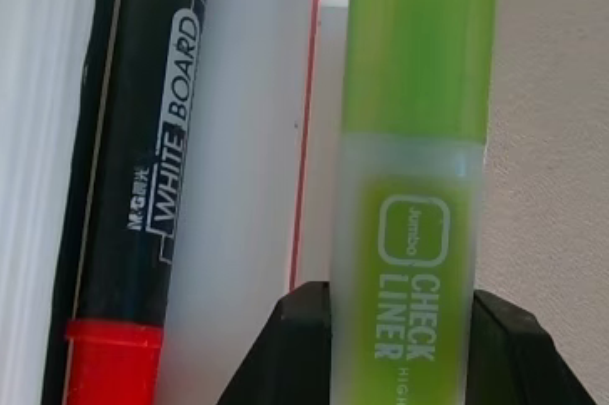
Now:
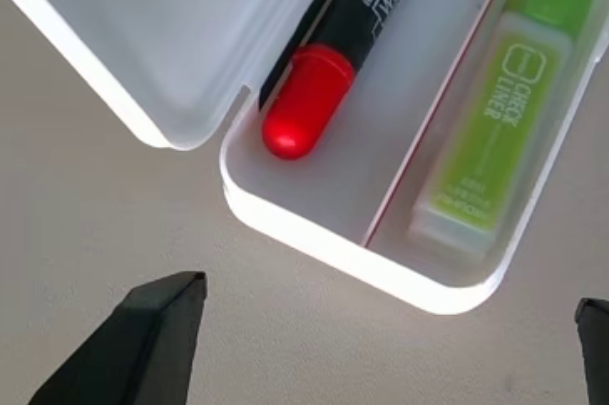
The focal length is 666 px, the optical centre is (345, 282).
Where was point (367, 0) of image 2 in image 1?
[134, 223]
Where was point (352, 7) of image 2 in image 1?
[118, 239]
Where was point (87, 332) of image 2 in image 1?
out of view
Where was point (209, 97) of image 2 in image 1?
out of view
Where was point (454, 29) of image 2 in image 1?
[274, 181]
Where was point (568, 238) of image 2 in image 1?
out of view
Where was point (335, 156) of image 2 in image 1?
out of view
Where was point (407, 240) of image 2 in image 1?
out of view
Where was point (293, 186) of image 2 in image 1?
out of view
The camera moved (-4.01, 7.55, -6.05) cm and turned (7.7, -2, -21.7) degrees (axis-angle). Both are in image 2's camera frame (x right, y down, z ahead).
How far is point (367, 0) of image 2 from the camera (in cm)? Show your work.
Match in image 1: (134, 223)
Lens distortion: small
Corrected for the turn = (134, 223) rotated by (-7.7, 2, 21.7) degrees = (180, 243)
Shift in y = 243 - 0 = 243 px
Pixels from centre = 243 - 282 = -39 px
Depth = (focal length · move down - pixels from centre · move ahead) / shift = (666 · 7.55 - (-39) · (-6.05)) / 243 = (5028.3 - 235.95) / 243 = 4792.35 / 243 = 19.7 cm
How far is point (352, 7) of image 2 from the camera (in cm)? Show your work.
Match in image 1: (118, 239)
Lens distortion: small
Corrected for the turn = (118, 239) rotated by (-7.7, 2, 21.7) degrees = (160, 251)
Shift in y = 251 - 7 = 244 px
Pixels from centre = 251 - 282 = -31 px
Depth = (focal length · move down - pixels from centre · move ahead) / shift = (666 · 7.55 - (-31) · (-6.05)) / 244 = (5028.3 - 187.55) / 244 = 4840.75 / 244 = 19.8 cm
